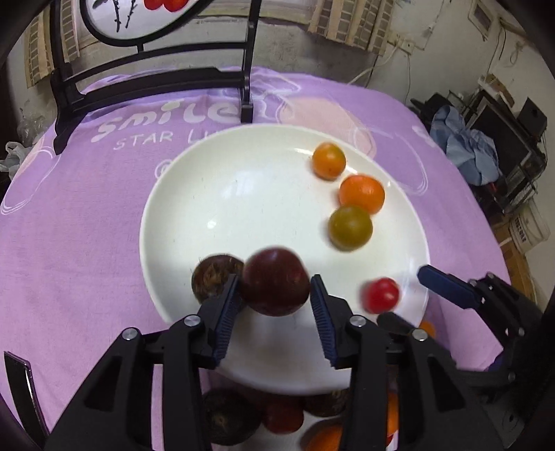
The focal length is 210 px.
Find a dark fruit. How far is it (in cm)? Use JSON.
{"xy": [274, 287], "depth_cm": 9.4}
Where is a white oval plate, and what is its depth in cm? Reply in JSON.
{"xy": [243, 191], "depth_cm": 20.1}
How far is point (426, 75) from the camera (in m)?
0.743
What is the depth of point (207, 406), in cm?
9.5
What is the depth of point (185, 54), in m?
0.616
